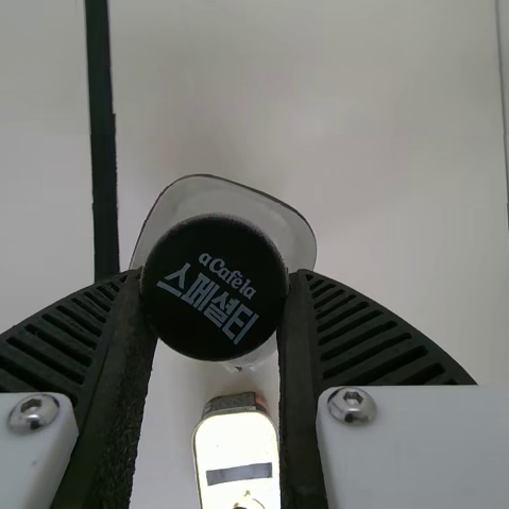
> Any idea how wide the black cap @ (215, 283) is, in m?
0.037 m
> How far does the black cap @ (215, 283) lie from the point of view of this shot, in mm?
105 mm
